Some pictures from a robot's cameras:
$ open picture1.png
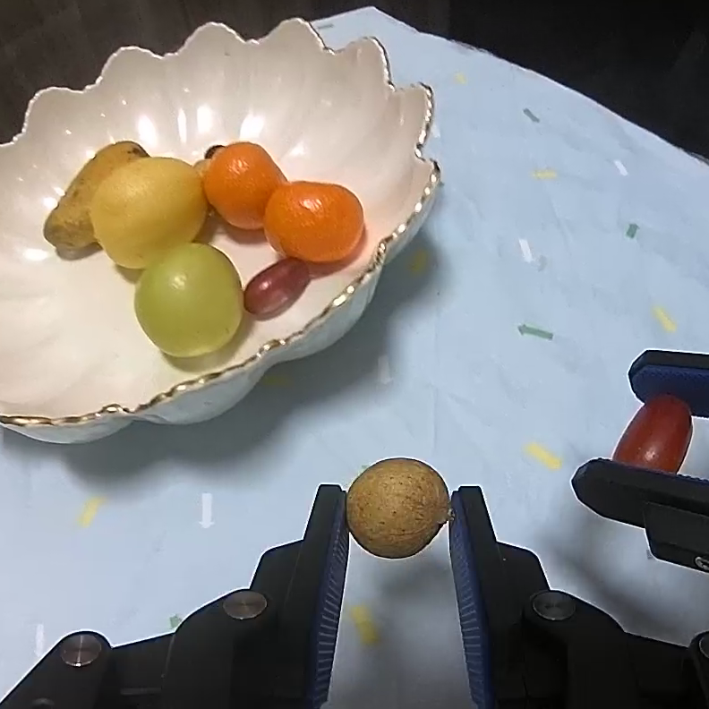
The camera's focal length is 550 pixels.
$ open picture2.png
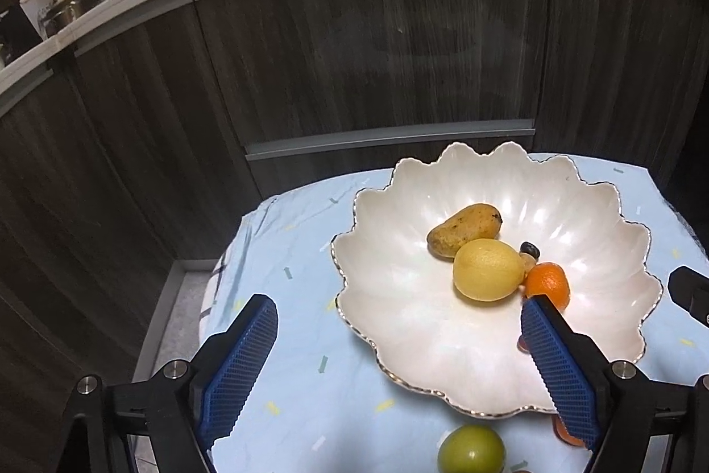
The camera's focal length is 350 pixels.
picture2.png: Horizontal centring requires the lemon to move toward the left.
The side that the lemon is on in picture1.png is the left.
